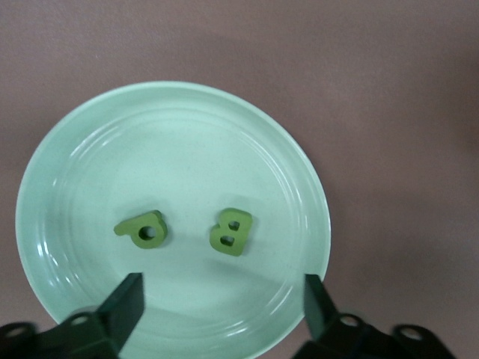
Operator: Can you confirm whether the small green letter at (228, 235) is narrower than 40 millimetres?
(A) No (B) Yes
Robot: (B)
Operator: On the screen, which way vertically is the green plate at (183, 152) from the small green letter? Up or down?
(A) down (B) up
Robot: (B)
